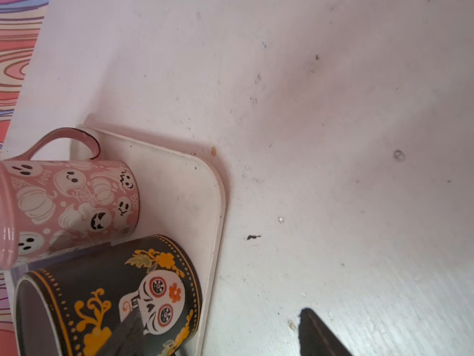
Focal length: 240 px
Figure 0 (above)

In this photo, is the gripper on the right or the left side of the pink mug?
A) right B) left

A

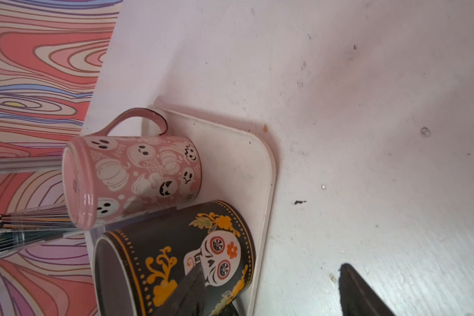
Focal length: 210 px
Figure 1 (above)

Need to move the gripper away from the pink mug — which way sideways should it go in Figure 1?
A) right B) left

A

